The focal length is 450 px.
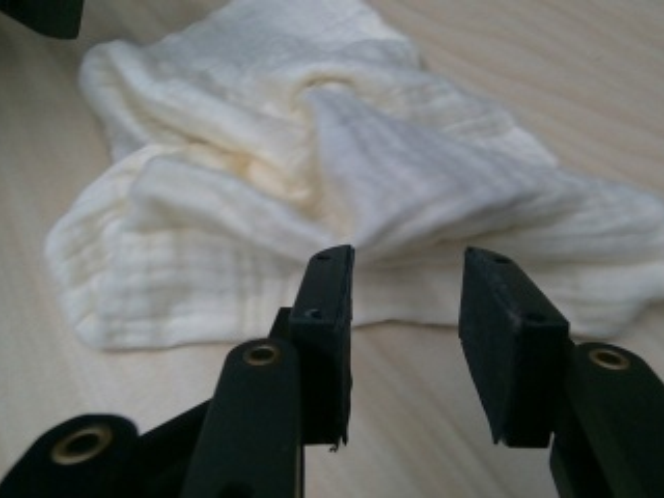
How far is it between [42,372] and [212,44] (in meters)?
0.177

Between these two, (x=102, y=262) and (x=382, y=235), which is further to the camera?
(x=102, y=262)

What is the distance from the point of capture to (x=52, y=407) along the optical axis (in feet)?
0.539

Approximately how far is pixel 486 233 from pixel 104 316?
141 millimetres

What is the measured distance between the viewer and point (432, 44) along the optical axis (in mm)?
219

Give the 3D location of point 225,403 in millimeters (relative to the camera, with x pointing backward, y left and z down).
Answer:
(-58, 13, 20)

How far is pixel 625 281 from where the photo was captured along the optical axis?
0.144m

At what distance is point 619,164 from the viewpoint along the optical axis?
170 millimetres

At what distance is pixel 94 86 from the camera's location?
20.5cm

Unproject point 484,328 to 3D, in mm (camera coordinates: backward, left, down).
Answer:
(-79, -27, 14)

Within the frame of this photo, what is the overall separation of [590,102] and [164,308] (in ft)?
0.634

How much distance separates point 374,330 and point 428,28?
160 millimetres

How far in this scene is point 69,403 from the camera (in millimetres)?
164

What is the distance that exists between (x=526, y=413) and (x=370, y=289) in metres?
0.092

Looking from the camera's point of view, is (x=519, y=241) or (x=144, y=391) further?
(x=144, y=391)

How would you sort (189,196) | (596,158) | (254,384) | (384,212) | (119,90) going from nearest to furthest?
(254,384) → (384,212) → (189,196) → (596,158) → (119,90)

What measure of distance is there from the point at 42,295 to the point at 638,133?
0.250 m

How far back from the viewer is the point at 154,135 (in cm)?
19.4

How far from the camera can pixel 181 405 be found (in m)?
0.156

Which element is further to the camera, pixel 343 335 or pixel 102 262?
pixel 102 262

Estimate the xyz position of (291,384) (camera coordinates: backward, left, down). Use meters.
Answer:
(-0.061, 0.005, 0.018)

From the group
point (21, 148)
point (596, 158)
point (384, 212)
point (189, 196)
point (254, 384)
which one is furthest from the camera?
point (21, 148)

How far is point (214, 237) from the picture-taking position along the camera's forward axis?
16.0 cm
